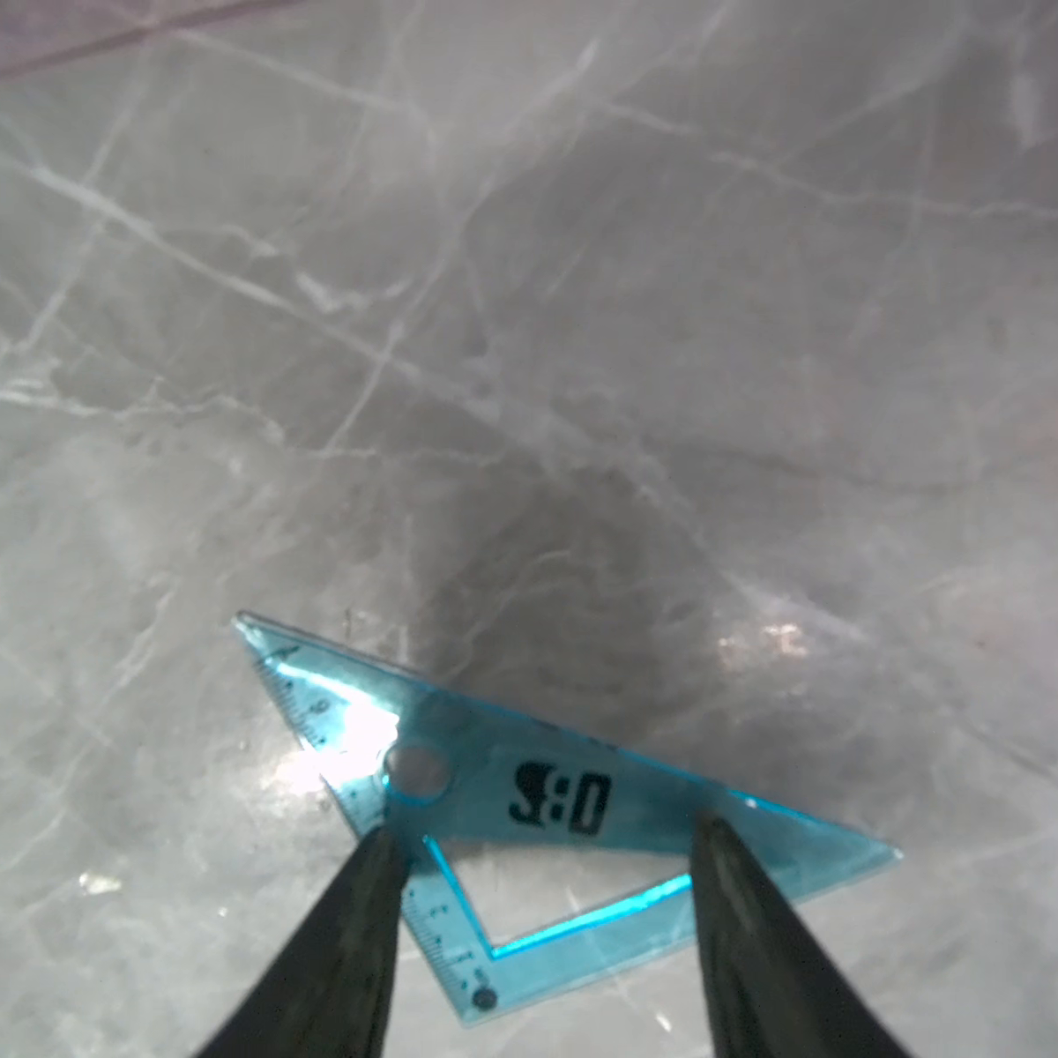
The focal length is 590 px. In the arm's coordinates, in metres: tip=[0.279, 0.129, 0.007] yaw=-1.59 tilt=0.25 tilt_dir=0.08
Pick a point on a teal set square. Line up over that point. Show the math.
Teal set square: pixel (556, 787)
Where the gripper would land: (535, 846)
Gap right in the picture ~ 0.004 m
Gap up in the picture ~ 0.010 m
Picture right, in the arm's axes = (cos(yaw), sin(yaw)) = (cos(-1.59), sin(-1.59)) = (-0.019, -1.000)
Picture up, in the arm's axes = (-sin(yaw), cos(yaw)) = (1.000, -0.019)
Move = gap right * picture right + gap up * picture up = 0.004 * (-0.019, -1.000) + 0.010 * (1.000, -0.019) = (0.010, -0.004) m
Target = tip + move = (0.279, 0.129) + (0.010, -0.004) = (0.289, 0.125) m
Distance to move = sqrt(0.010**2 + (-0.004)**2) = 0.011 m
Lined up already (within 0.02 m)? 0.011 < 0.02, so yes
